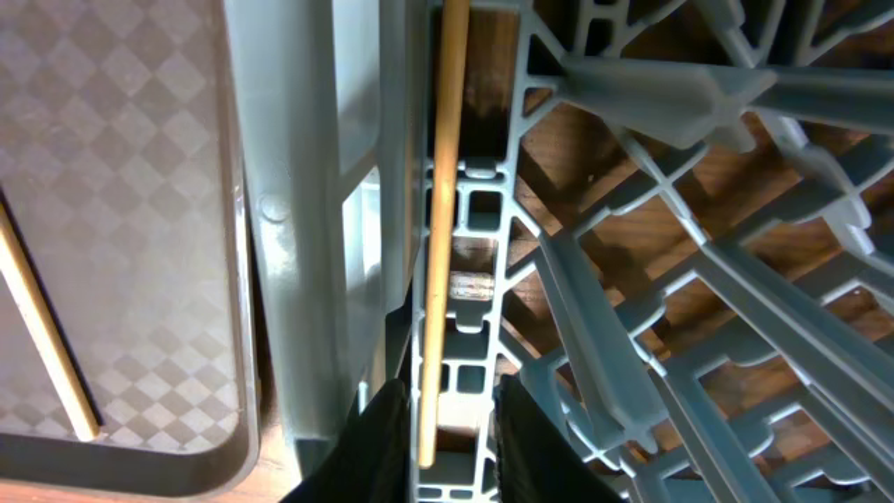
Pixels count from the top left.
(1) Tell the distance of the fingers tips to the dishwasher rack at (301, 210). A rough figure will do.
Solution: approximately 6 cm
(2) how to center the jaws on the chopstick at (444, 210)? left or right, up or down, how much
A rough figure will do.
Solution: right: 0 cm and up: 2 cm
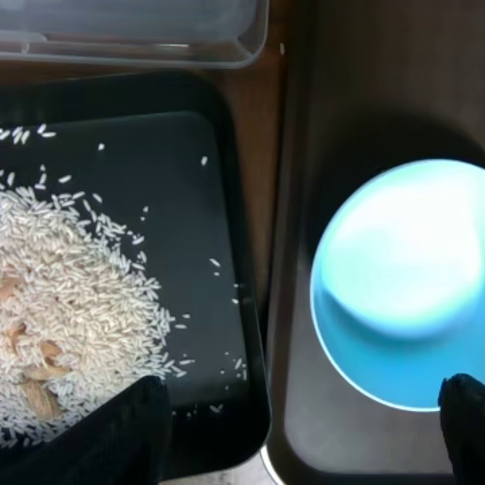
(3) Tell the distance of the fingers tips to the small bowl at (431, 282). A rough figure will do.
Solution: approximately 18 cm
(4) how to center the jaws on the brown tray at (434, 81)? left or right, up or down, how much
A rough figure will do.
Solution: right: 8 cm and up: 5 cm
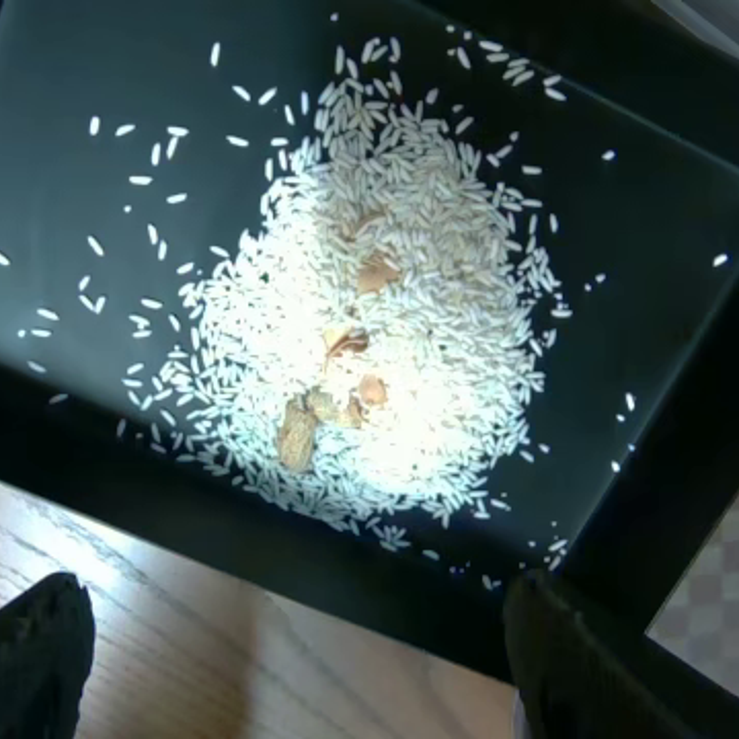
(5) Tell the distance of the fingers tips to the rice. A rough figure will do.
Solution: approximately 14 cm
